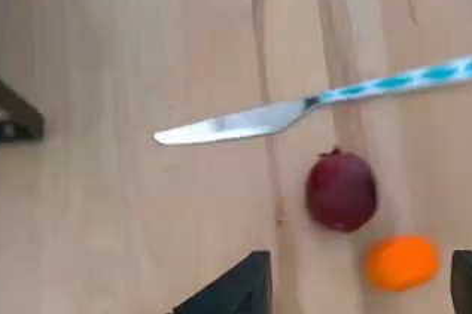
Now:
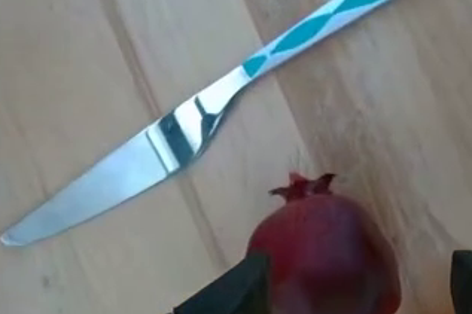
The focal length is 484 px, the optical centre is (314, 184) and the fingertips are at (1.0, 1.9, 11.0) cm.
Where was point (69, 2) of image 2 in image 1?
[238, 34]
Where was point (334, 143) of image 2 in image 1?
[351, 146]
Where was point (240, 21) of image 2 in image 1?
[321, 75]
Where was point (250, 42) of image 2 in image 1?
[324, 85]
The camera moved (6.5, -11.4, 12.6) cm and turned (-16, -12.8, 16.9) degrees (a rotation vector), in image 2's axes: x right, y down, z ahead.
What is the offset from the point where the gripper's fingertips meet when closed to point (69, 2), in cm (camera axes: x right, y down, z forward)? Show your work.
In image 1: (238, 34)
Lens distortion: small
Without the rotation = (238, 34) rotated by (16, 12.8, -16.9) degrees = (277, -109)
Shift in x = 277 − 69 = 208 px
Pixels from centre = 277 − 314 = -37 px
Depth = (focal length × move right − pixels from centre × move ahead) ÷ shift = (484 × 6.5 − (-37) × 12.6) ÷ 208 = (3146 − (-466.2)) ÷ 208 = 3612.2 ÷ 208 = 17.4 cm
Right of the camera = (x − centre x) × depth ÷ focal length = (69 − 314) × 17.4 ÷ 484 = -8.8 cm
Down from the camera = (y − centre y) × depth ÷ focal length = (2 − 184) × 17.4 ÷ 484 = -6.5 cm
Offset = (right, down, depth) − fingertips = (-8.8, -6.5, 17.4) − (1.0, 1.9, 11.0) = (-9.8, -8.4, 6.4) cm
Between the fingers? no
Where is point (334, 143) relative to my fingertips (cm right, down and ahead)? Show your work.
In image 1: (351, 146)
Lens distortion: small
Without the rotation = (351, 146) rotated by (16, 12.8, -16.9) degrees = (433, -28)
Shift in y = -28 − 143 = -171 px
Pixels from centre = -28 − 184 = -212 px
Depth = (focal length × move down − pixels from centre × move ahead) ÷ shift = (484 × (-11.4) − (-212) × 12.6) ÷ (-171) = (-5517.6 − (-2671.2)) ÷ (-171) = -2846.4 ÷ (-171) = 16.6 cm
Right of the camera = (x − centre x) × depth ÷ focal length = (334 − 314) × 16.6 ÷ 484 = 0.7 cm
Down from the camera = (y − centre y) × depth ÷ focal length = (143 − 184) × 16.6 ÷ 484 = -1.4 cm
Offset = (right, down, depth) − fingertips = (0.7, -1.4, 16.6) − (1.0, 1.9, 11.0) = (-0.3, -3.3, 5.6) cm
Between the fingers? no
